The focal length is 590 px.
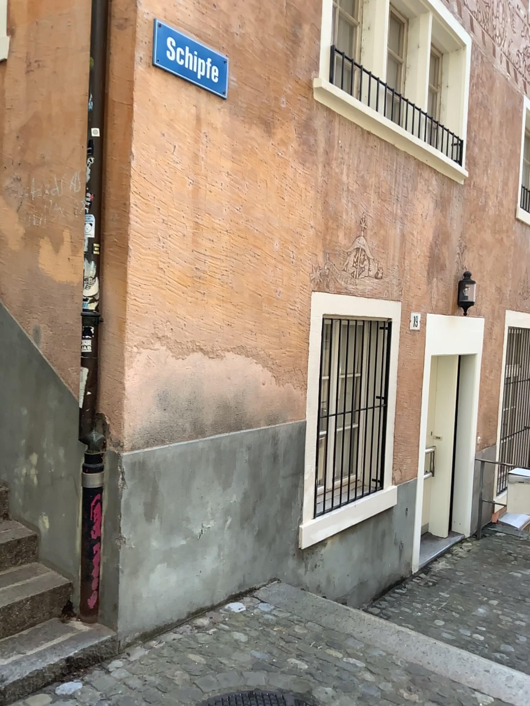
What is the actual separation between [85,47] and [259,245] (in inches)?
53.3

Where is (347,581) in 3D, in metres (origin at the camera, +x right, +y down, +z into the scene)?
(0.64, 1.80, 4.61)

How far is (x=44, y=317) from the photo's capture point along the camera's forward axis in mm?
3100

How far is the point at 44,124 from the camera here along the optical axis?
3102mm

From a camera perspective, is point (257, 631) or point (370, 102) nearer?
point (257, 631)

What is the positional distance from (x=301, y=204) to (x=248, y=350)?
1.03 m

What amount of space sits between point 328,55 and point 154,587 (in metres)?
3.39

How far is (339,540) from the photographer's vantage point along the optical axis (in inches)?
176

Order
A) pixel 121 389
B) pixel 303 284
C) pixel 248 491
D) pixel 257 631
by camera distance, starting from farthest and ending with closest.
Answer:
pixel 303 284
pixel 248 491
pixel 257 631
pixel 121 389

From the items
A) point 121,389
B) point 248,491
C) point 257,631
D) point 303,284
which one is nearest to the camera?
point 121,389

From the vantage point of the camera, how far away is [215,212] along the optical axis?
3152mm

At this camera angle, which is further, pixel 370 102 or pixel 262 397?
pixel 370 102

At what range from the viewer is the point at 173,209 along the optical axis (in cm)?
290

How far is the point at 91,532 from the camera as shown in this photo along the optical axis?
9.31ft

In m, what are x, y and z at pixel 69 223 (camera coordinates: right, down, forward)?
(-0.99, -0.64, 2.97)

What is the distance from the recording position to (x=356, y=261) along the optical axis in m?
4.32

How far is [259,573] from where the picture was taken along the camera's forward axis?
368cm

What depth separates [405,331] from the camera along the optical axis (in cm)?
499

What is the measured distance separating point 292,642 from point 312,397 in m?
1.56

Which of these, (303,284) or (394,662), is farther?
(303,284)

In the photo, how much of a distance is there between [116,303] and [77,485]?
3.10 feet

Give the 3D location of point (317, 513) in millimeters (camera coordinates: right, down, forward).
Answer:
(367, 1161, 4227)

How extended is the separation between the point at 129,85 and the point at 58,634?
2550mm
